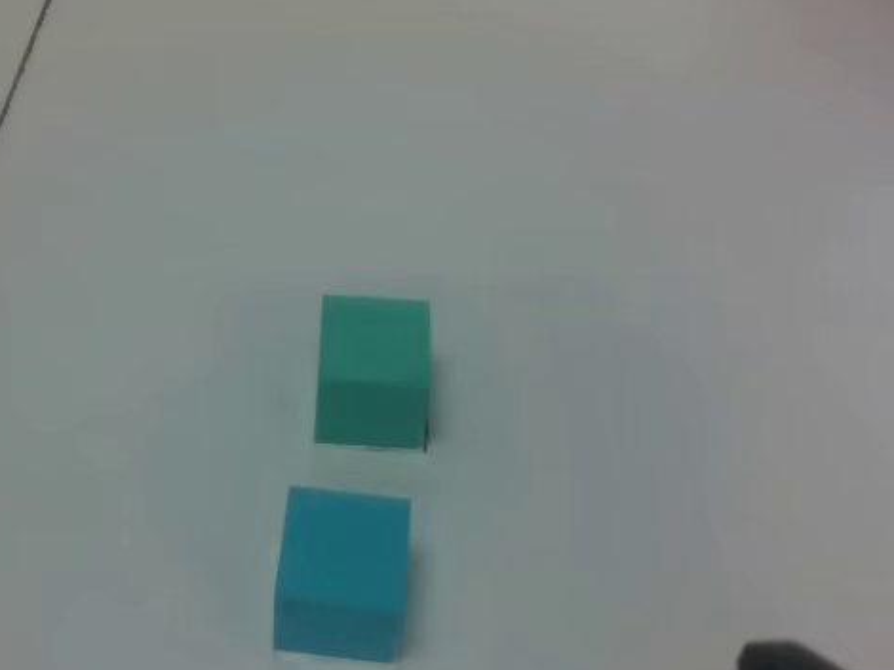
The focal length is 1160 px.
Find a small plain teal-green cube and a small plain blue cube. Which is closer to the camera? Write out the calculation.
Small plain teal-green cube: pixel (371, 366), depth: about 41.0 cm
Small plain blue cube: pixel (341, 573), depth: about 35.8 cm
Comparison: 35.8 < 41.0
Closer: small plain blue cube
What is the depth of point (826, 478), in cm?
43.3
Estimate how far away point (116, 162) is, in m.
0.527
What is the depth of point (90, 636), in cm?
38.1
